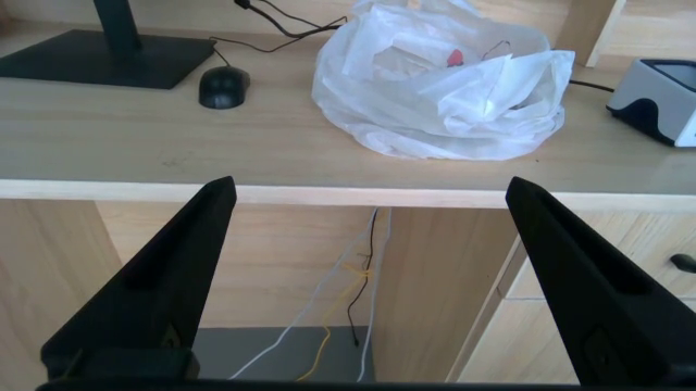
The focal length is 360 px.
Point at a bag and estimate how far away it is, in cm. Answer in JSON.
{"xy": [447, 80], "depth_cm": 30.9}
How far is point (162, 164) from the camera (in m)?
0.306
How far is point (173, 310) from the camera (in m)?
0.081
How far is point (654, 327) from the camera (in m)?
0.071
